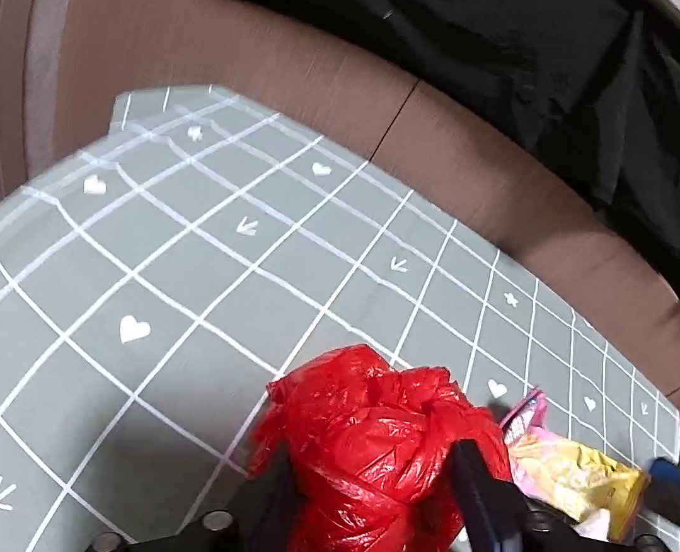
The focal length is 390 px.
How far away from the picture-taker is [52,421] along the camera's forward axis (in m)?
0.12

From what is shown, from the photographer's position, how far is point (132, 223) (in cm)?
19.6

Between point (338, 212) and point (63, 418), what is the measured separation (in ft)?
0.70

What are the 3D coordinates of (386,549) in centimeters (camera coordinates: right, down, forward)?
(1.2, 7.5, 8.7)

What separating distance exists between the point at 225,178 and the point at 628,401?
0.39 metres

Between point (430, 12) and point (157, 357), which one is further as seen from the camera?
point (430, 12)

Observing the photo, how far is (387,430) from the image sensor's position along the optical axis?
4.10 inches

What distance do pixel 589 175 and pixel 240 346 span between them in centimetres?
25.4

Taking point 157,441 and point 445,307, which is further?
point 445,307

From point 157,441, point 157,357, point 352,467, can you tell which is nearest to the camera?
point 352,467

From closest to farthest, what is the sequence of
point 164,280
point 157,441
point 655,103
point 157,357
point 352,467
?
1. point 352,467
2. point 157,441
3. point 157,357
4. point 164,280
5. point 655,103

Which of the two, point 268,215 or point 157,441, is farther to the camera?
point 268,215

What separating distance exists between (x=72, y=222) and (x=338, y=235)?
0.17 meters

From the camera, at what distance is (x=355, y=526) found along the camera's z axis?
0.09 m

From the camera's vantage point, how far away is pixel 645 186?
237 mm

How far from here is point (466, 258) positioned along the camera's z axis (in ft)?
1.00

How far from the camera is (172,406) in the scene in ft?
0.47

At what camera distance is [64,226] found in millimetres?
176

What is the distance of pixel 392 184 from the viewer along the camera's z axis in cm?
32.9

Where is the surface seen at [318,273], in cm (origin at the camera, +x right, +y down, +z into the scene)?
(-1.3, -0.2, 22.7)

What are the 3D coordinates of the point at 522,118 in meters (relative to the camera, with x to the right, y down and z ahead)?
(0.133, -0.126, 0.256)

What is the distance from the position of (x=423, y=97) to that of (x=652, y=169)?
0.20 metres

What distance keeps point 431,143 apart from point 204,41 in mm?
252
